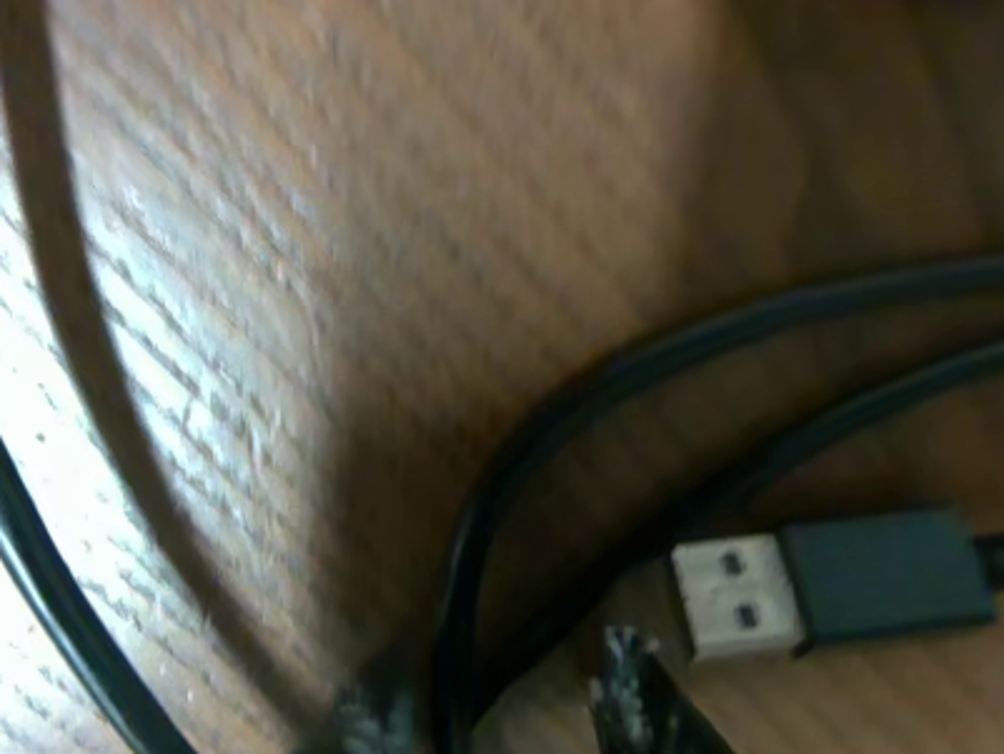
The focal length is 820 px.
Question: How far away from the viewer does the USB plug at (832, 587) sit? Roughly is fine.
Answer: Maybe 10 centimetres.

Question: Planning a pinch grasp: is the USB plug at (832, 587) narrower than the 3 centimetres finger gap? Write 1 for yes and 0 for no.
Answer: 1

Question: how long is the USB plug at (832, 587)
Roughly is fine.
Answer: I make the USB plug at (832, 587) about 4 centimetres.

